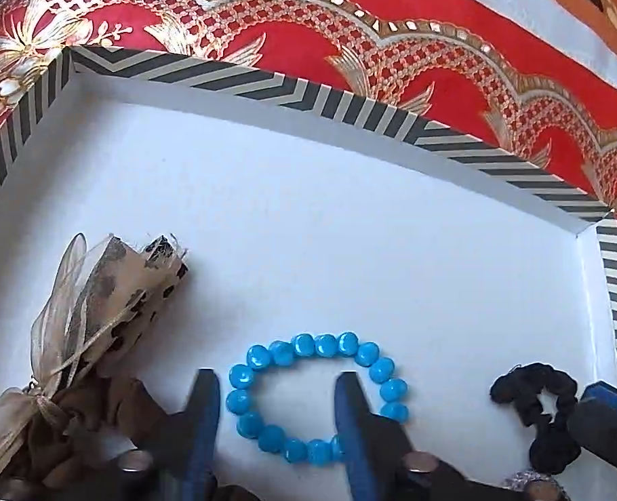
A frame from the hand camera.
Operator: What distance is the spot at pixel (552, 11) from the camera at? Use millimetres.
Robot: 274
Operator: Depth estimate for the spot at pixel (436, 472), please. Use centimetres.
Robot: 7.3
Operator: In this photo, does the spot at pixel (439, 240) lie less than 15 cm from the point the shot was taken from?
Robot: no
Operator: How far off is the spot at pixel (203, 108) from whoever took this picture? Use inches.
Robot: 7.8
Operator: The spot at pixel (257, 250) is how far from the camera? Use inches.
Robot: 7.0
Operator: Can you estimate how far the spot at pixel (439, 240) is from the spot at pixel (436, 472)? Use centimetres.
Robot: 14.8
